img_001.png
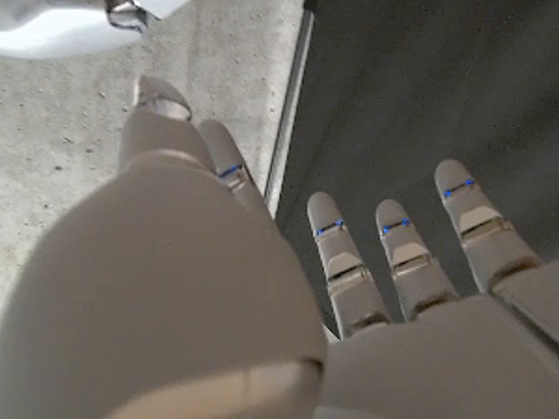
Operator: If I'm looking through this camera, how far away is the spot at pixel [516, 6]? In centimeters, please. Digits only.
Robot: 48.1
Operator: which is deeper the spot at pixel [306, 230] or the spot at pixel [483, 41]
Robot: spot at pixel [306, 230]
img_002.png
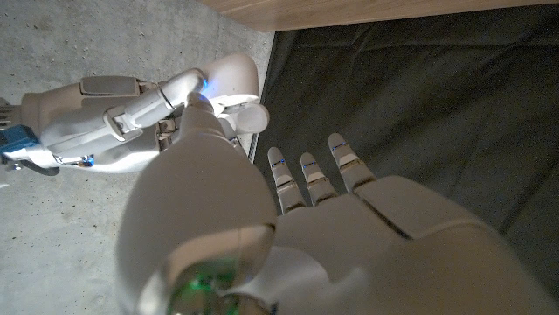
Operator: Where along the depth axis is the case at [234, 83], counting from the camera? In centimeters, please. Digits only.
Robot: 13.9
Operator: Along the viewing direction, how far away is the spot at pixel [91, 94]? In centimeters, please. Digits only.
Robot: 19.0
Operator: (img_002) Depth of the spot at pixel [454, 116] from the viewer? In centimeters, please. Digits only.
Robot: 39.1
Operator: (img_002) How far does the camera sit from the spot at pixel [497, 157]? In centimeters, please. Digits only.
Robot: 35.5
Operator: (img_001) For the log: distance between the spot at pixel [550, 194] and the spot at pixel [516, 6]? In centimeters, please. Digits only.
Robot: 21.4
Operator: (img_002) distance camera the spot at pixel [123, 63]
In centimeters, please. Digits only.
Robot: 56.9
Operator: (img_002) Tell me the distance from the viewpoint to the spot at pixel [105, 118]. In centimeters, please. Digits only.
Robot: 13.6
